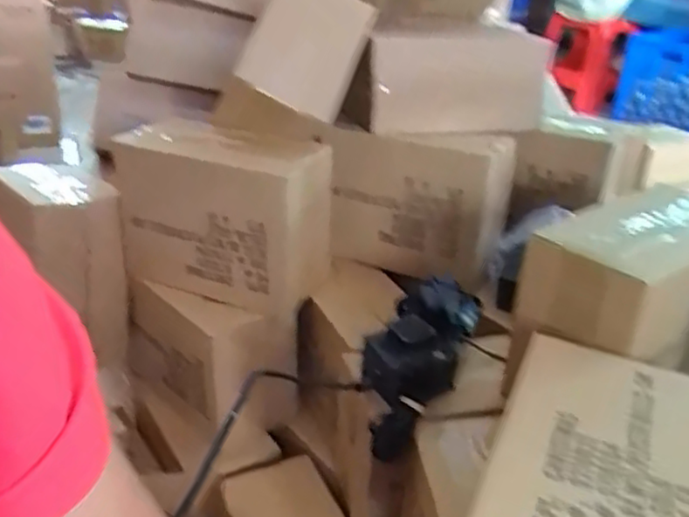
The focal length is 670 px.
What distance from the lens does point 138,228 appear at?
0.82 meters

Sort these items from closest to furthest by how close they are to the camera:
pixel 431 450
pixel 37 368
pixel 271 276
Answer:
pixel 37 368
pixel 431 450
pixel 271 276

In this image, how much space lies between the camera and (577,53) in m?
2.67

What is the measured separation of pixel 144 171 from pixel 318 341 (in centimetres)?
28.7

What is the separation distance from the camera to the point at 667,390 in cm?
50.6

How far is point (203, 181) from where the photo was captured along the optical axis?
0.75 metres

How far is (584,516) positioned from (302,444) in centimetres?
52.2

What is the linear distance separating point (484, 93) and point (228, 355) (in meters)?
0.57

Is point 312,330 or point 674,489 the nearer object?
point 674,489

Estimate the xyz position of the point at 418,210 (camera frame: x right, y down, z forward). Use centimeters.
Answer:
(9.3, -6.0, 83.7)

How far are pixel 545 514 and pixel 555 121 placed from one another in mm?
741

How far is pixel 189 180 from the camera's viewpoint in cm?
75.9

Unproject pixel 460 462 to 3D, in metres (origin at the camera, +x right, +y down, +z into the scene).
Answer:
(0.104, 0.182, 0.599)

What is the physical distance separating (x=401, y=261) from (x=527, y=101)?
347mm

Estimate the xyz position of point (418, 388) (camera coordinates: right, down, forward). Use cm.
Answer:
(6.8, 12.0, 61.8)

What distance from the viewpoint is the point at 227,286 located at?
2.570 feet

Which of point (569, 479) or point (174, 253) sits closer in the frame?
point (569, 479)

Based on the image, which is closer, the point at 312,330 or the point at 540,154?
the point at 312,330

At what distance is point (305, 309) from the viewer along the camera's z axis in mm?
816

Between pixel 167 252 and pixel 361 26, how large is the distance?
35.3 cm

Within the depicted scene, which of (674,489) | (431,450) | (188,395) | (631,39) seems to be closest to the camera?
(674,489)

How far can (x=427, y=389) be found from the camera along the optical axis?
2.008 feet

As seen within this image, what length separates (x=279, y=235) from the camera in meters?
0.72
